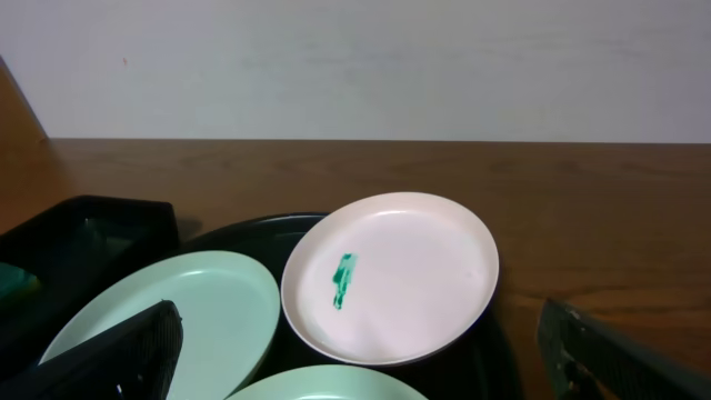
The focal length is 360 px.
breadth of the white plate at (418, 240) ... 18 cm
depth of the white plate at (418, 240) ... 34 cm
